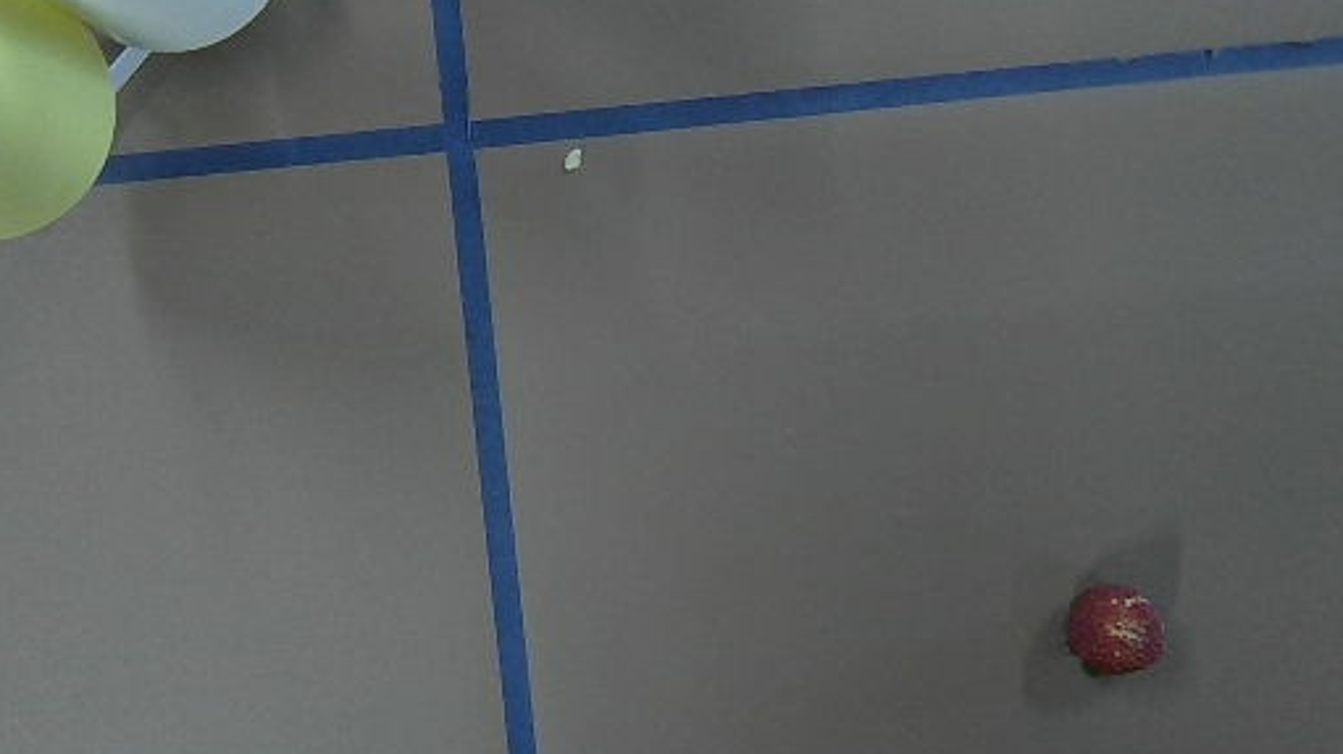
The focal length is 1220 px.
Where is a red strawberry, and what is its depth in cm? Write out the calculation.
Pixel: (1113, 618)
Endpoints: (1115, 587), (1115, 673)
Size in pixels = 673 - 587 = 86 px
Real size: about 2.8 cm
Depth = focal length * real size / size in pixels = 1220 * 2.8 / 86 = 39.7 cm
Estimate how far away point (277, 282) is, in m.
0.42
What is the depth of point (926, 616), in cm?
43.1
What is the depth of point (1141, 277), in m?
0.43
